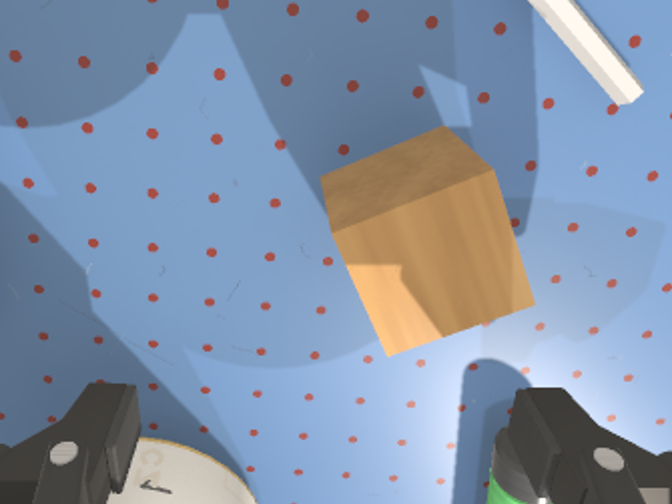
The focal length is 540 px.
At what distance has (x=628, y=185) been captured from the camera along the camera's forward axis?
11.8 centimetres

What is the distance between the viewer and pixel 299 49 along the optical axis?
0.098 meters

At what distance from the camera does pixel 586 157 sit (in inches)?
4.50

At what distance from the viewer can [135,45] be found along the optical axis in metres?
0.094

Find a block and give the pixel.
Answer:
(426, 239)

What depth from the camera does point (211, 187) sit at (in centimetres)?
10.9

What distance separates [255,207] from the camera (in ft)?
0.368

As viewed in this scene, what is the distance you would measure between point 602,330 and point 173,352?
101mm

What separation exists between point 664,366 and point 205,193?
0.386 feet

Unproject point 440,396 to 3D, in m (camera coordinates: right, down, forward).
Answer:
(0.025, 0.035, 0.141)

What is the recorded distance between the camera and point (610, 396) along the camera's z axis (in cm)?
14.6

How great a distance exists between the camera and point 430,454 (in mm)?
150

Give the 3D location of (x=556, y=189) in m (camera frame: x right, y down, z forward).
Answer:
(0.045, -0.013, 0.117)
